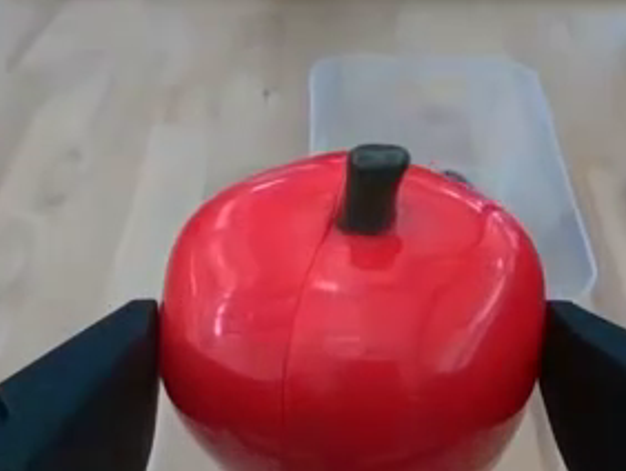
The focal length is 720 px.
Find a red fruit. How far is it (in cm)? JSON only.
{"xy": [356, 307], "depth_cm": 8.8}
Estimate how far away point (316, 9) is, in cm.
65.2
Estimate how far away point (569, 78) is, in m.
0.571
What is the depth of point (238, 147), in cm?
51.5
